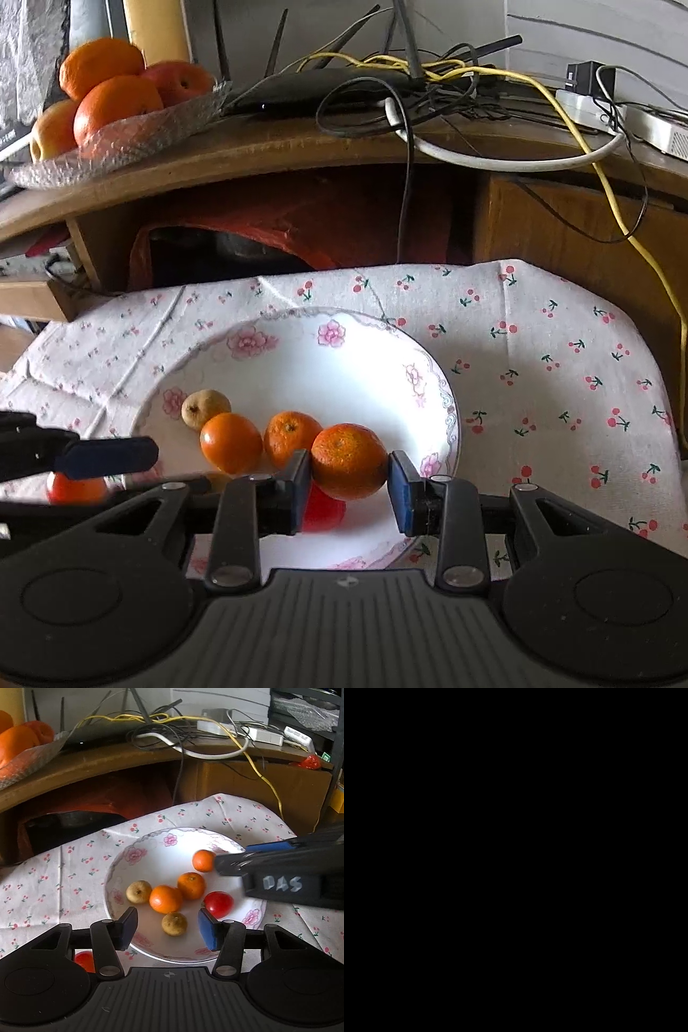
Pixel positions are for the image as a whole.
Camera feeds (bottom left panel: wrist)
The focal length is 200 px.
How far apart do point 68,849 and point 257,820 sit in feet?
1.09

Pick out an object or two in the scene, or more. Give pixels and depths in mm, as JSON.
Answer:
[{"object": "plate", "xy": [127, 857], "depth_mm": 248}, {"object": "cherry-printed cloth", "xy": [37, 878], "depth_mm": 258}]

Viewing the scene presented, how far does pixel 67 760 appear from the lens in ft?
0.83

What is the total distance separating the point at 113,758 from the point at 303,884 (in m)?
0.27

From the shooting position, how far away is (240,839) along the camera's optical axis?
0.31 m

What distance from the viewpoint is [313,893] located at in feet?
0.21

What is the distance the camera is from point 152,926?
20.0 centimetres

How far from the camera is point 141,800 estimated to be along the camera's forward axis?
1.269ft

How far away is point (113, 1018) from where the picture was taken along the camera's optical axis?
0.04m

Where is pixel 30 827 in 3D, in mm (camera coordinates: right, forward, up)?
(-265, 299, 64)

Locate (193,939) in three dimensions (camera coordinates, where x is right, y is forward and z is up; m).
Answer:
(0.022, 0.191, -0.082)

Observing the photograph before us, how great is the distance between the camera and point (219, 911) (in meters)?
0.20

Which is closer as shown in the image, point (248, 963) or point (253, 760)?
point (248, 963)

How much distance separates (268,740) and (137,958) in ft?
1.84

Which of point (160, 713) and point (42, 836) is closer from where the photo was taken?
point (42, 836)

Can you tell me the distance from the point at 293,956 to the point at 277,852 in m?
0.06

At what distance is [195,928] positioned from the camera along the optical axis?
20.1cm

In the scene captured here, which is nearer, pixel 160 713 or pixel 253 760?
pixel 253 760
